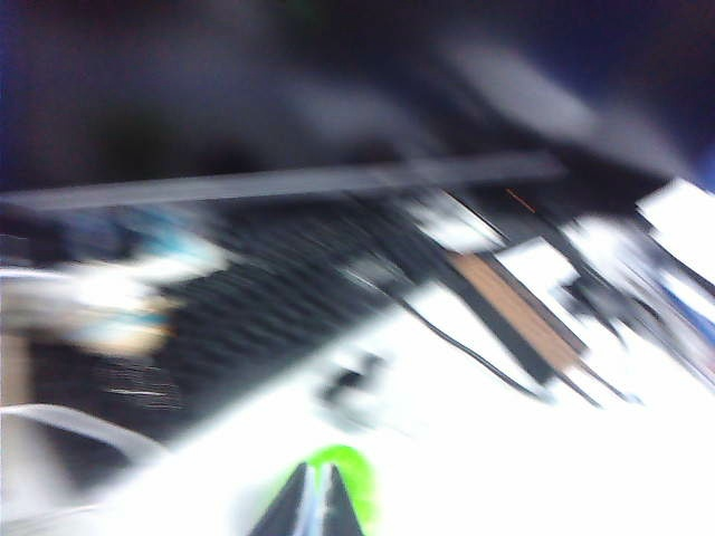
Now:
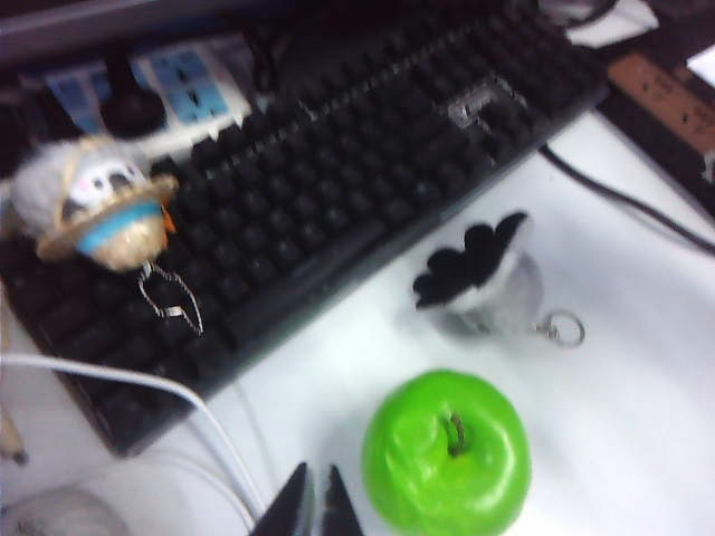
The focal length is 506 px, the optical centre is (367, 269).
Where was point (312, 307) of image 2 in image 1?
[242, 399]
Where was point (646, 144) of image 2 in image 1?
[476, 311]
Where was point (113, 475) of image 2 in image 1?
[71, 517]
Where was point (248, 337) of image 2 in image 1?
[195, 415]
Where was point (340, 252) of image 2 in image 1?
[267, 360]
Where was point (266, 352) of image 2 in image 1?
[201, 432]
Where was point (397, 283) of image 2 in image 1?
[303, 389]
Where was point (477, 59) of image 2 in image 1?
[369, 242]
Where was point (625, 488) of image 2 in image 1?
out of view
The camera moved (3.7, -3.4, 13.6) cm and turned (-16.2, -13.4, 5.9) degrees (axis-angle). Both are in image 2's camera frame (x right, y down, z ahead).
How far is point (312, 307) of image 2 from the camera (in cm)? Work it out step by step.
Match in image 1: (242, 399)
Lens distortion: small
With the camera's turn undone = (242, 399) rotated by (16.2, 13.4, -5.9) degrees = (371, 257)
Disparity in x = 371 − 312 = 59 px
Pixels from centre = 371 − 367 = 4 px
Depth = (focal length × move right − pixels from centre × move ahead) ÷ disparity = (506 × 3.7 − 4 × 13.6) ÷ 59 = (1872.2 − 54.4) ÷ 59 = 1817.8 ÷ 59 = 30.8 cm
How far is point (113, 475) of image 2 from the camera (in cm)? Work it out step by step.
Match in image 1: (71, 517)
Lens distortion: small
With the camera's turn undone = (71, 517) rotated by (16.2, 13.4, -5.9) degrees = (246, 361)
Disparity in x = 246 − 113 = 133 px
Pixels from centre = 246 − 367 = -121 px
Depth = (focal length × move right − pixels from centre × move ahead) ÷ disparity = (506 × 3.7 − (-121) × 13.6) ÷ 133 = (1872.2 − (-1645.6)) ÷ 133 = 3517.8 ÷ 133 = 26.4 cm
